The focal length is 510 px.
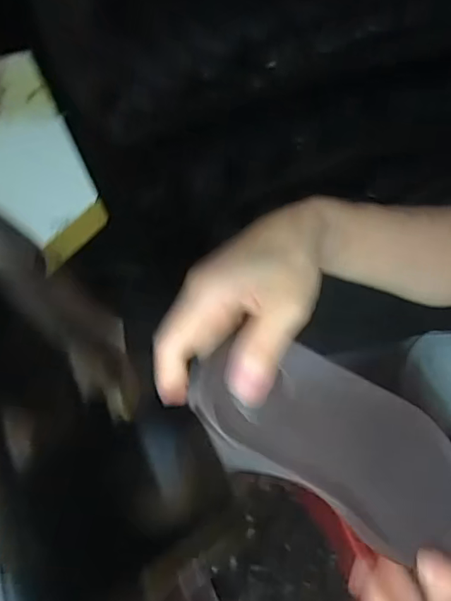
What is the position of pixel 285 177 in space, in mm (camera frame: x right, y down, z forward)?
(128, -251, 1008)

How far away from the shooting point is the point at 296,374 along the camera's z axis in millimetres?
302

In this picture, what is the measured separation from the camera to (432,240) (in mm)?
368

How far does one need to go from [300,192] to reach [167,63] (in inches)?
17.16

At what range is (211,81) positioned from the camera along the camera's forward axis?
0.737m

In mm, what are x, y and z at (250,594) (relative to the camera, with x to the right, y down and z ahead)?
(50, 475, 850)

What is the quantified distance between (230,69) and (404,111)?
41.5cm

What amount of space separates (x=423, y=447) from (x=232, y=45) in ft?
1.964

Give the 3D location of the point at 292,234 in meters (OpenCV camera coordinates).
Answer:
(0.042, -0.040, 0.297)

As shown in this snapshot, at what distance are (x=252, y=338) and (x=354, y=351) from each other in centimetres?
36.8

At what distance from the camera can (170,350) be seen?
0.933ft

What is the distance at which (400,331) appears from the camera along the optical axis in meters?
0.618

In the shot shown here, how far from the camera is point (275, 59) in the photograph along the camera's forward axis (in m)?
0.725

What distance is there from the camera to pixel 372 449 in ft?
1.037

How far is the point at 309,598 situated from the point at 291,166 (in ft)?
2.526

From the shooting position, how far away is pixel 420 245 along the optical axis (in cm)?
36.7

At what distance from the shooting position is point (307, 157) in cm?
97.2
